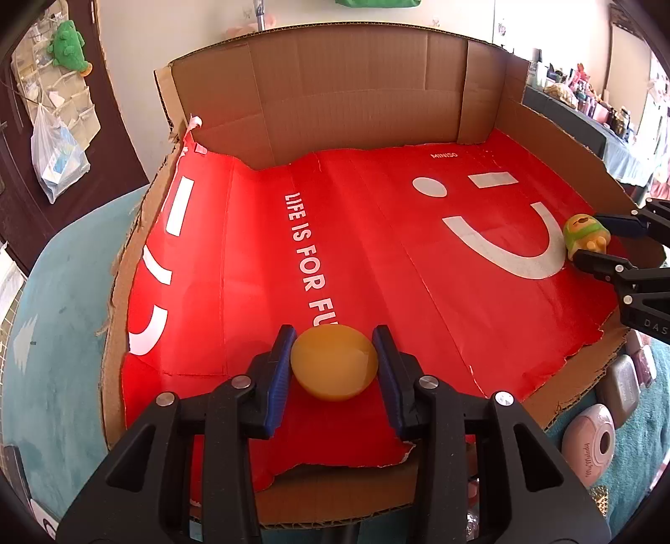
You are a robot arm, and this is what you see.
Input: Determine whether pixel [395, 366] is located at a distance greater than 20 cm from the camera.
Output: Nope.
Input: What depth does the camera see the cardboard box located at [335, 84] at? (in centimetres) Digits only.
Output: 18.8
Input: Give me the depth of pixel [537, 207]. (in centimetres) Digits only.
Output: 19.1
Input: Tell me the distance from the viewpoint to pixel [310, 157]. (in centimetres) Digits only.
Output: 23.4
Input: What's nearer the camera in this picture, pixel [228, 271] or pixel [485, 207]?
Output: pixel [228, 271]
